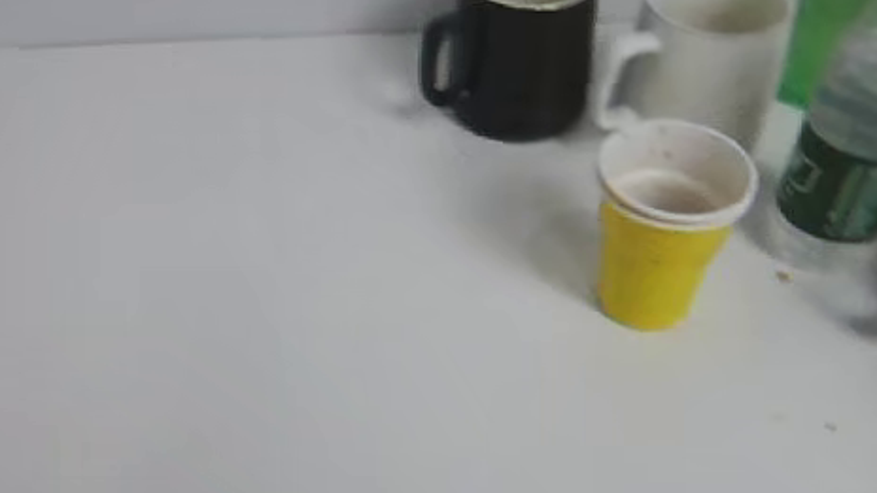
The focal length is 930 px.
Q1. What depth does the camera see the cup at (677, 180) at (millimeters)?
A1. about 473 mm

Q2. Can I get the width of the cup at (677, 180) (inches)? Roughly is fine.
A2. about 2 in

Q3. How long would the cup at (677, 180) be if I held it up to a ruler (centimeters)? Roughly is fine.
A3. about 10 cm

